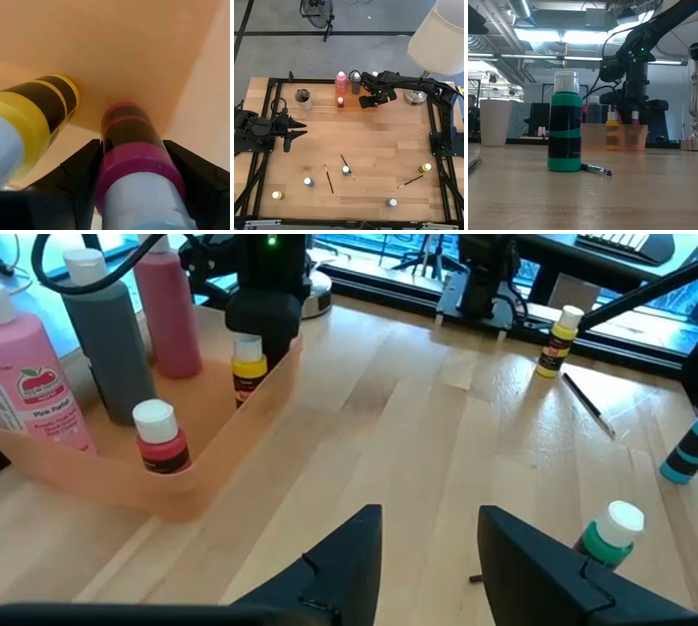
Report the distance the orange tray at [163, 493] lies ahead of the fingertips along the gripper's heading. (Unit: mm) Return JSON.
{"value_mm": 202}
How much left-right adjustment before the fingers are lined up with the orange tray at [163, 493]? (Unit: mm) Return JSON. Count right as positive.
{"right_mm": -188}
